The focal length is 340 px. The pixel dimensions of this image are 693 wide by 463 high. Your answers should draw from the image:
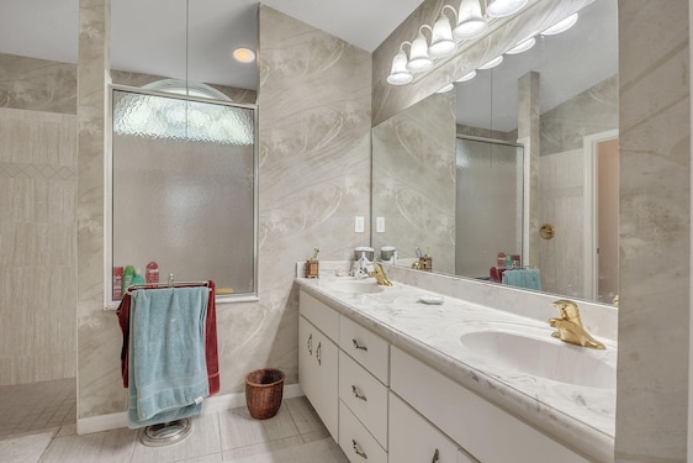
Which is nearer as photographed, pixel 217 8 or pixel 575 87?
pixel 575 87

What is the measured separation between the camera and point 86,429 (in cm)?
184

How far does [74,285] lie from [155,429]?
1363 mm

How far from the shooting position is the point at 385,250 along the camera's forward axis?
2416mm

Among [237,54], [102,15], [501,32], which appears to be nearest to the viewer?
[501,32]

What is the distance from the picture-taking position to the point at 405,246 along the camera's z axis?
7.41 feet

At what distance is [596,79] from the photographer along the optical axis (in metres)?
1.15

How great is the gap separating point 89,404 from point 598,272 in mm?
2550

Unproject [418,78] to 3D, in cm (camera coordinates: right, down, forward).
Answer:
(43, -93, 210)

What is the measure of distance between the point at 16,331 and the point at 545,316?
3306 mm

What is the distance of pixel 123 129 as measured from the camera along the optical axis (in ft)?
6.42

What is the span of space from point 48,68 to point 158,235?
179 cm

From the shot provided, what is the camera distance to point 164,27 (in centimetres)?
234

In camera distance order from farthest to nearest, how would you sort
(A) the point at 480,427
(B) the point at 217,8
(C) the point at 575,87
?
(B) the point at 217,8, (C) the point at 575,87, (A) the point at 480,427

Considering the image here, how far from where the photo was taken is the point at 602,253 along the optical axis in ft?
3.78

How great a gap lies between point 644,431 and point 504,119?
1389 millimetres

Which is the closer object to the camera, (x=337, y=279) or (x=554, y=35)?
(x=554, y=35)

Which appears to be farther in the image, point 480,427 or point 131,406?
point 131,406

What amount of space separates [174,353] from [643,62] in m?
2.06

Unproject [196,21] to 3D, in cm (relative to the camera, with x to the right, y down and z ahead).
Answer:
(-104, -145, 231)

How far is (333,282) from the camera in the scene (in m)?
2.26

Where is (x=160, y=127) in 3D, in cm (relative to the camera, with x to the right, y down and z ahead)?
(-115, -64, 204)

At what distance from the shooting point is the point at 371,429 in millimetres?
1321
